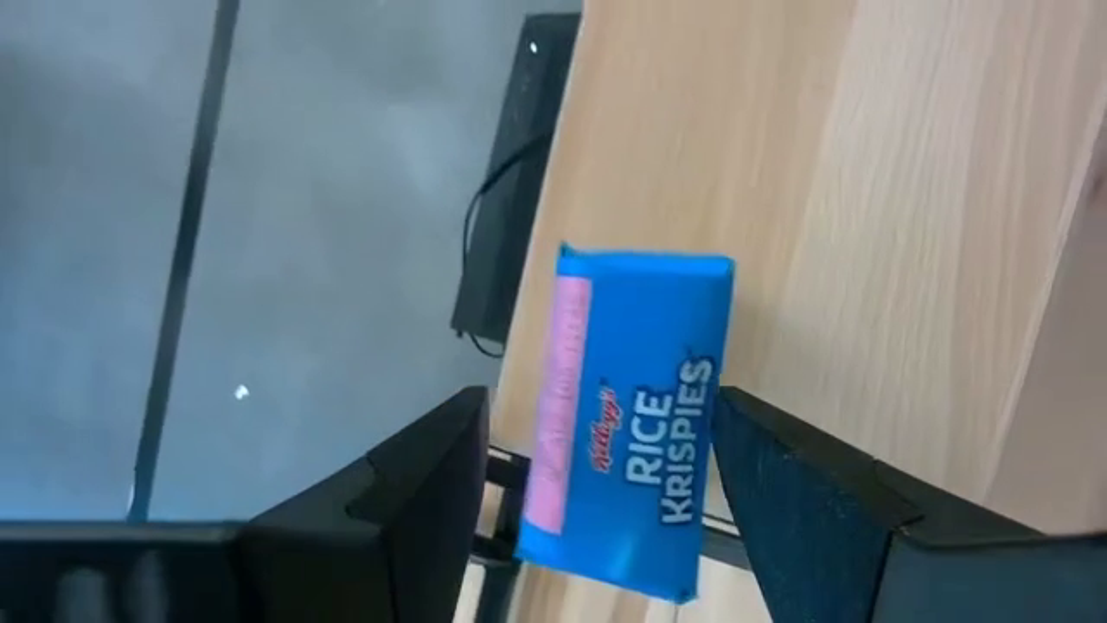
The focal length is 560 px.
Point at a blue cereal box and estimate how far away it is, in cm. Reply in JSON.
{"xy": [640, 314], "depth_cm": 11.1}
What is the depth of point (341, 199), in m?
1.445
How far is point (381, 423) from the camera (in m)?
1.420
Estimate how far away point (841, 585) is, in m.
0.066
